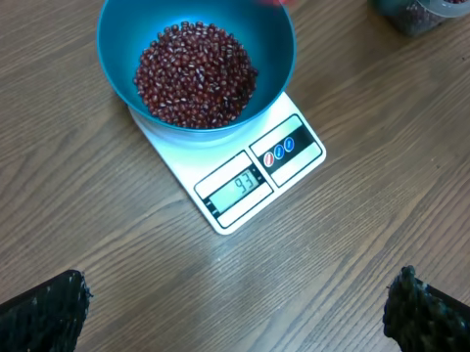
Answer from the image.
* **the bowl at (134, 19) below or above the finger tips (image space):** Above.
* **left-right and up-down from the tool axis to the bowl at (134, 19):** 0.101m left, 0.075m up.
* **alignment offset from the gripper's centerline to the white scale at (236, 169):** 0.007m left, 0.066m down.
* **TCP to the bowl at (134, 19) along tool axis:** 0.255m.
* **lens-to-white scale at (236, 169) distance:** 0.330m.
